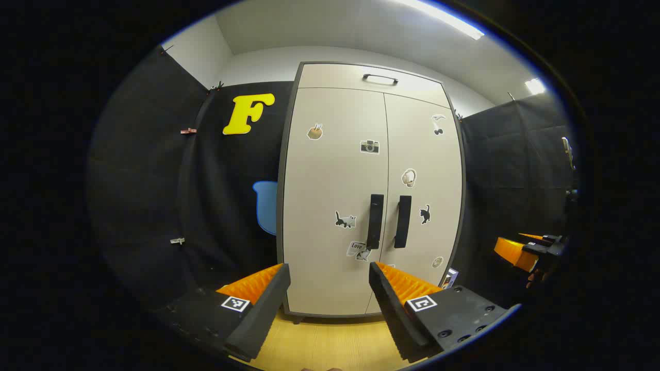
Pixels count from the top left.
The z-distance from the camera to pixel (225, 89) is 702 mm.
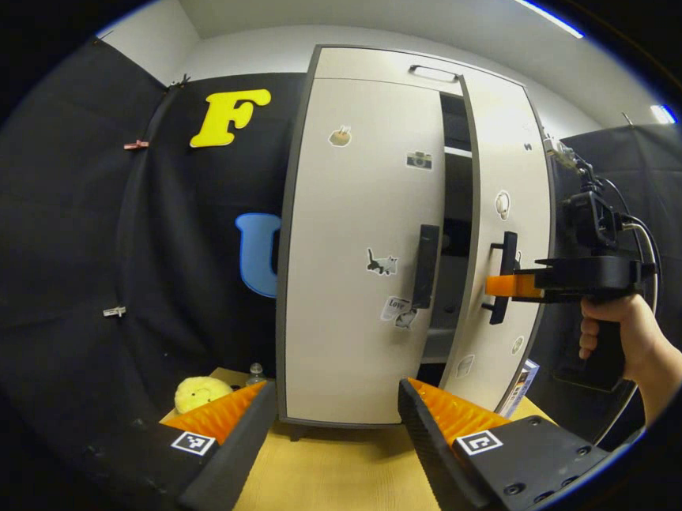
The z-distance from the camera to the yellow plush toy seen at (200, 391) is 503 mm.
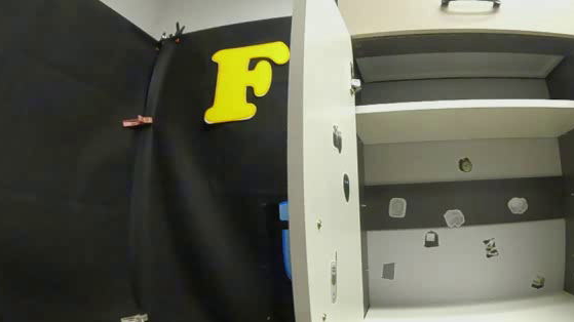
The z-distance from the camera to the white shoe cabinet seen at (469, 127) is 549 mm.
